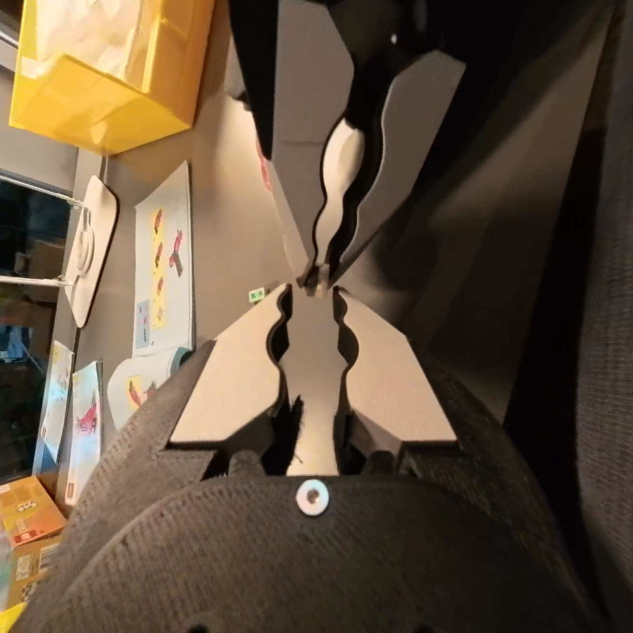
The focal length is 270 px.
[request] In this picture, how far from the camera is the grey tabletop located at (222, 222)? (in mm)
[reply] 238
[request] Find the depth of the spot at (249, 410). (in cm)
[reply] 7.1
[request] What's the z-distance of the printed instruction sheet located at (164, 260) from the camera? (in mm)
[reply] 294
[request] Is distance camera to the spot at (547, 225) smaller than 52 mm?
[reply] No
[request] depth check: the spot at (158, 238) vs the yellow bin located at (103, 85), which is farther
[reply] spot at (158, 238)
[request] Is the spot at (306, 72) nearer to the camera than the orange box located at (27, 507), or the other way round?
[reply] spot at (306, 72)
